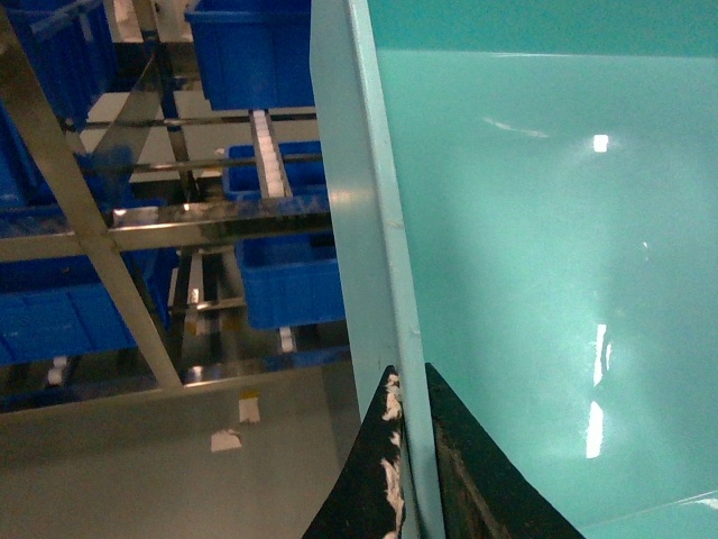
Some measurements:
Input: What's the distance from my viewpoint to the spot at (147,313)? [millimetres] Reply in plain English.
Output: Maybe 662 millimeters.
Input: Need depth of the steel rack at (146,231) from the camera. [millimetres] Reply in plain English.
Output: I'd say 551 millimeters.
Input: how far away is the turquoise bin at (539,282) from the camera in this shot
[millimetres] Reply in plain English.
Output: Depth: 207 millimeters.
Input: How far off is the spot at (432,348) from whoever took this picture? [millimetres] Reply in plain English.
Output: Estimated at 188 millimeters.
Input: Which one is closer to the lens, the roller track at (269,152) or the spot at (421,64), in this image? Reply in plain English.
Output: The closer one is the spot at (421,64).
